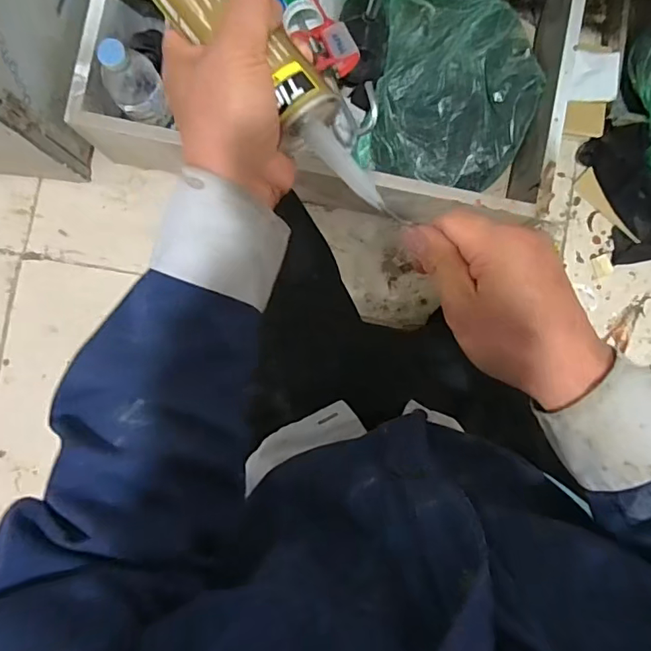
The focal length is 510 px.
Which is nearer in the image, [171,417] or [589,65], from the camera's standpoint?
[171,417]

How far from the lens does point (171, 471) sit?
266 millimetres

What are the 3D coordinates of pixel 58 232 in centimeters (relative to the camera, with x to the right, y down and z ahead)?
(-40.6, -14.3, 79.9)

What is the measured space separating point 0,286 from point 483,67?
78.4 cm

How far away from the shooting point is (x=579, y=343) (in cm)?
26.3

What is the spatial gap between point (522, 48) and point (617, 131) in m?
0.201

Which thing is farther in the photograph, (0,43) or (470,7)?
(470,7)

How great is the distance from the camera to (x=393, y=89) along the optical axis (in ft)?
2.275

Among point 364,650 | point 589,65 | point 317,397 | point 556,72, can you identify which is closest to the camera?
point 364,650

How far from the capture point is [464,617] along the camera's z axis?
0.199 metres

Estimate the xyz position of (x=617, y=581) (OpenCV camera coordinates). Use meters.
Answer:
(0.149, 0.130, 0.257)

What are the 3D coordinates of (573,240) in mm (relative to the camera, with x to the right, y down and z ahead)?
(399, -137, 801)

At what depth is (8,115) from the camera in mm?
585

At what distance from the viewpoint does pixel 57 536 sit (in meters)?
0.250

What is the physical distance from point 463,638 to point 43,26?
0.759 metres

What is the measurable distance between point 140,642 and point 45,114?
658mm

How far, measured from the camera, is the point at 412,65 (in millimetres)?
685

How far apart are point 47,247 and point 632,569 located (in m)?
0.832

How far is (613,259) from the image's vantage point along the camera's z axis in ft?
2.629

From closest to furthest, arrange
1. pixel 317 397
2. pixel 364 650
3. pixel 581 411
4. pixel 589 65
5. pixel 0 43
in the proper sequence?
1. pixel 364 650
2. pixel 581 411
3. pixel 317 397
4. pixel 0 43
5. pixel 589 65

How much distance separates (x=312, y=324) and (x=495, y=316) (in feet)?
0.865

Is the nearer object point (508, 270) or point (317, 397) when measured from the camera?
point (508, 270)

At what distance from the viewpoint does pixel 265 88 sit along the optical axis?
0.272 meters
